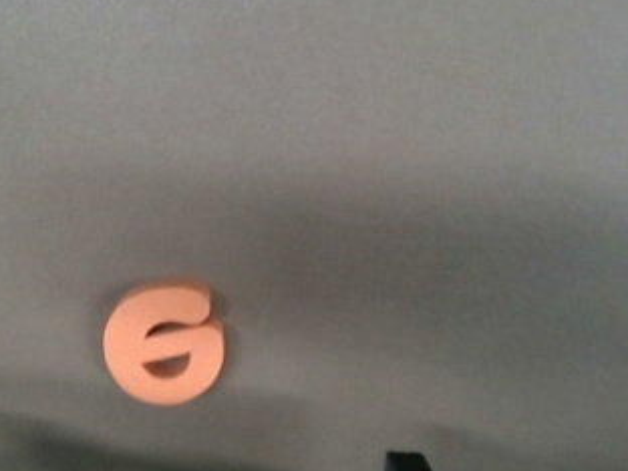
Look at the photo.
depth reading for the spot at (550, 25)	16.1 centimetres
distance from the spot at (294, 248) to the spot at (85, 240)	4.5 centimetres
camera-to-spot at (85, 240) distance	16.3 centimetres
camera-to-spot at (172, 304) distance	16.2 centimetres
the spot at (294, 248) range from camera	16.7 centimetres
